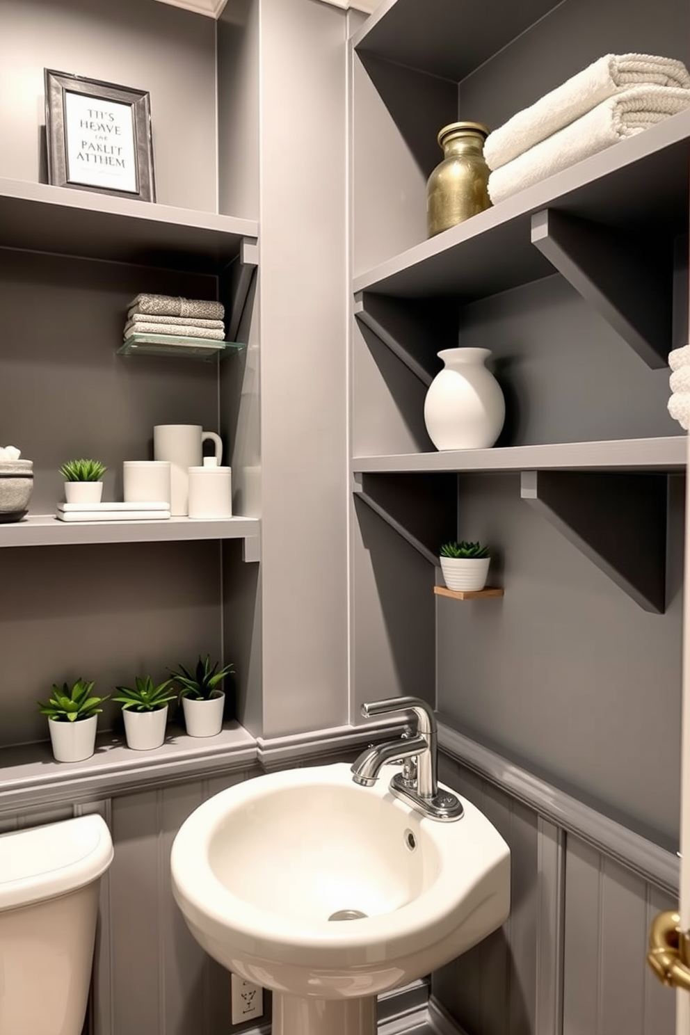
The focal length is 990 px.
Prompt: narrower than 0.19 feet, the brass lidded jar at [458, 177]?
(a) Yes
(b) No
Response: (b)

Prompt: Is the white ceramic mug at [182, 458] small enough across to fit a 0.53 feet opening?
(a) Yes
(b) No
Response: (a)

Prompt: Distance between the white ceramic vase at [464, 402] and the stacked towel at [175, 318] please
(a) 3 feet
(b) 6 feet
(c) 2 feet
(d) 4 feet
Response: (c)

